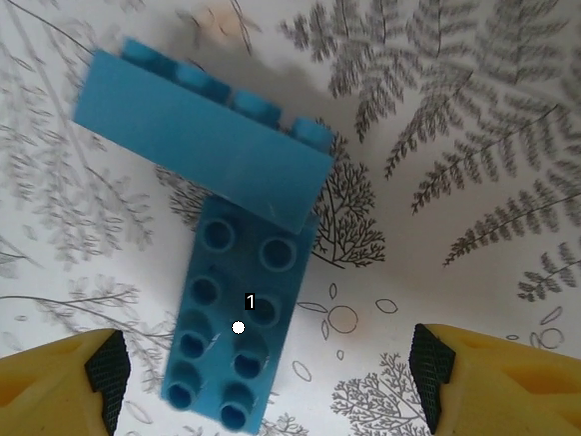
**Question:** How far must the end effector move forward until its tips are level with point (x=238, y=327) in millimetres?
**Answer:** 10 mm

